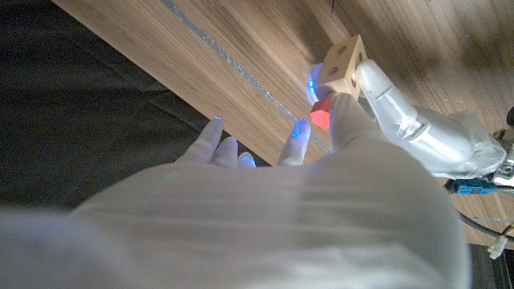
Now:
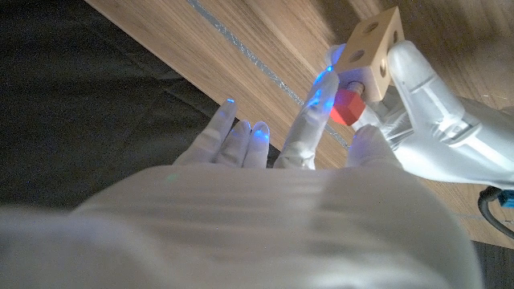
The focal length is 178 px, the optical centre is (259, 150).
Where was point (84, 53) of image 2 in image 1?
[63, 63]
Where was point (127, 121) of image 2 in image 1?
[108, 132]
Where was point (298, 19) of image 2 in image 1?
[281, 32]
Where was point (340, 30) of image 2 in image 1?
[319, 42]
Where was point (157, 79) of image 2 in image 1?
[141, 91]
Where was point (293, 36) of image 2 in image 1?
[277, 48]
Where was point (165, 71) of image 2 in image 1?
[149, 83]
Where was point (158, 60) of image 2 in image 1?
[143, 72]
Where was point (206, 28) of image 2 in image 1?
[194, 40]
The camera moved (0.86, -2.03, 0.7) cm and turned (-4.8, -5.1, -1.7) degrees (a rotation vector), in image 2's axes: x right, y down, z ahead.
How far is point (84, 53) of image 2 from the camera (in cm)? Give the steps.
Same point in image 1: (63, 63)
Lens distortion: small, but non-square pixels can throw off triangulation
Estimated depth ≈ 42.5 cm
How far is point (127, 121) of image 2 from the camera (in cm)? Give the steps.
Same point in image 1: (108, 132)
Lens distortion: small
With the camera's turn undone = (108, 132) rotated by (4.8, 5.1, 1.7) degrees = (133, 114)
Parallax in y = 114 - 121 = -7 px, too small to triangulate
Estimated depth ≈ 45.8 cm
